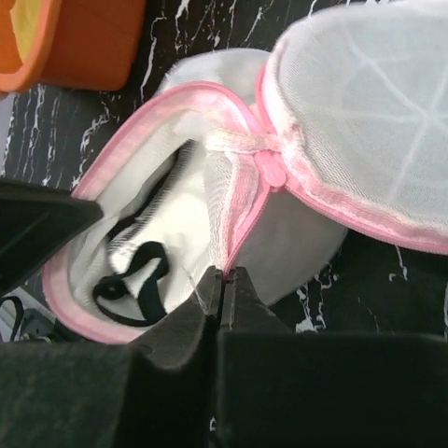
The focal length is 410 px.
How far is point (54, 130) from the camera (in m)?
0.524
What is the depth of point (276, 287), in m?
0.221
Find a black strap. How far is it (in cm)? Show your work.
Position in the image: (110, 288)
Edge pixels: (110, 317), (169, 266)
Apparent span = √((169 − 110)² + (317 − 266)²) = 78 px
True span ≈ 4.3 cm
Distance = focal length × true span ÷ apparent span = 410 × 4.3 ÷ 78 = 22.6 cm
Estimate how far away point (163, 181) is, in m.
0.245
